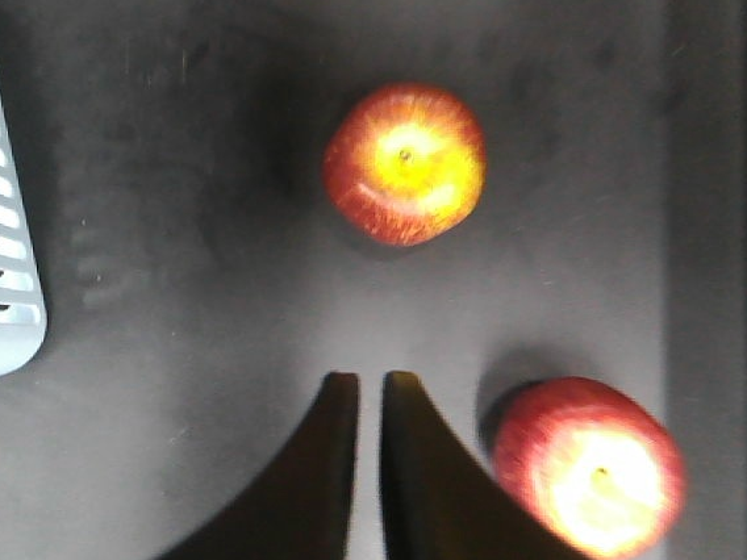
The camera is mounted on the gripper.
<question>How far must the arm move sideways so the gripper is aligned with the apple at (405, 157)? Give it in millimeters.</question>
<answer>right: 17 mm</answer>
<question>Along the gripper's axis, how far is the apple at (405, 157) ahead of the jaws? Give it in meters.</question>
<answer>0.187 m</answer>
